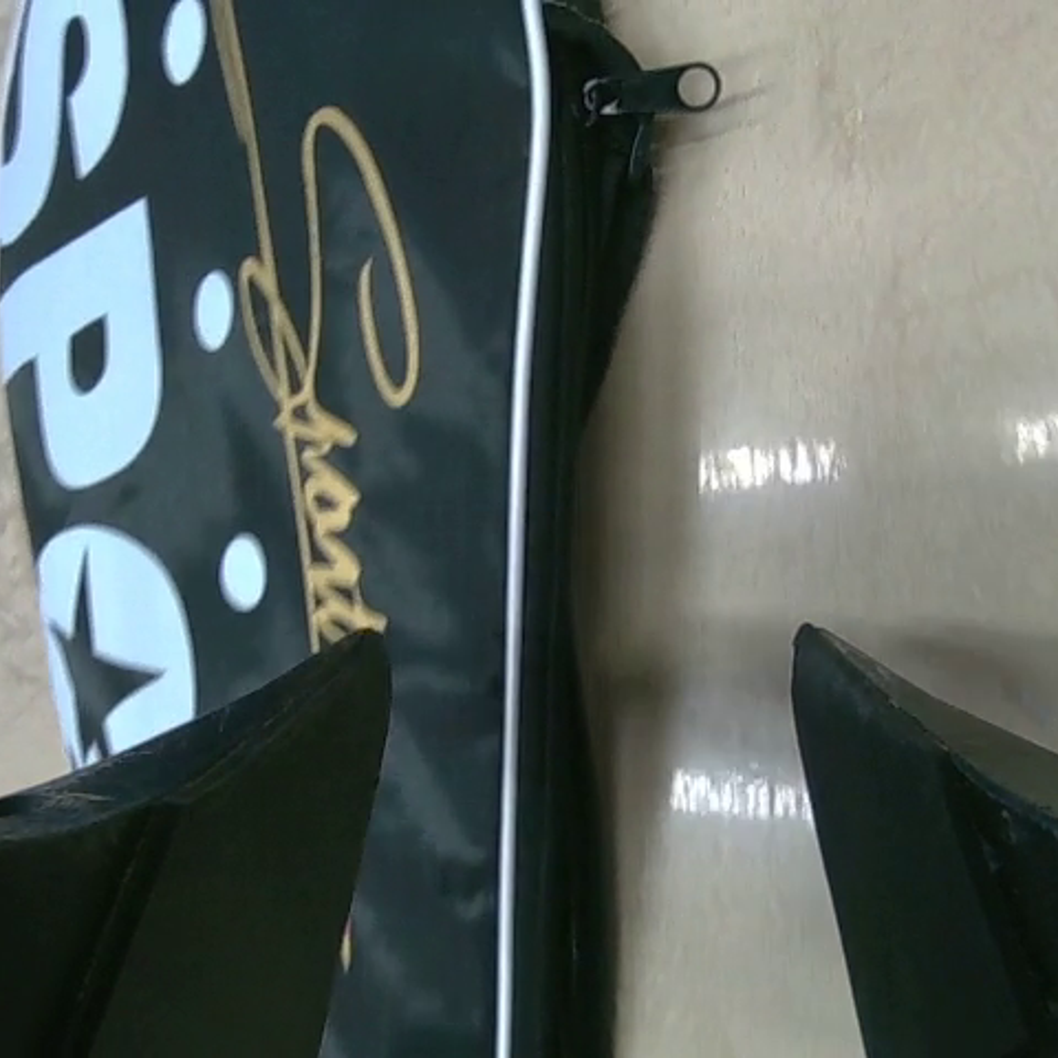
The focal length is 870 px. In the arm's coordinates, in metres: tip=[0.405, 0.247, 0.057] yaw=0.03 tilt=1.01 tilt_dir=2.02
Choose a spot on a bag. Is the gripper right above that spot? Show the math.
Bag: pixel (320, 243)
Spot straight below the gripper: (697, 628)
Error right in the picture ≈ -0.077 m
Error up in the picture ≈ 0.087 m
Picture right, in the arm's axes = (cos(yaw), sin(yaw)) = (cos(0.03), sin(0.03)) = (1.000, 0.030)
Picture up, in the arm's axes = (-sin(yaw), cos(yaw)) = (-0.030, 1.000)
Move = error right × picture right + error up × picture up = -0.077 × (1.000, 0.030) + 0.087 × (-0.030, 1.000) = (-0.080, 0.085) m
New position = tip + move = (0.405, 0.247) + (-0.080, 0.085) = (0.325, 0.332) m
Distance to move = √((-0.080)² + 0.085²) = 0.117 m
Lined up (within 0.02 m)? 0.117 ≥ 0.02, so no
